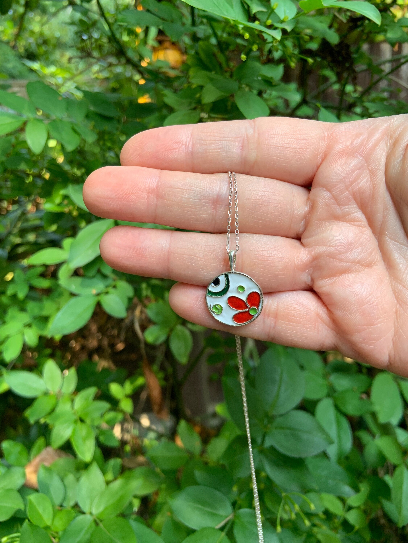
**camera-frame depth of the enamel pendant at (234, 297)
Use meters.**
0.133 meters, roughly.

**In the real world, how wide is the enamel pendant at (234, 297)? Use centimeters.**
1.9 centimeters wide.

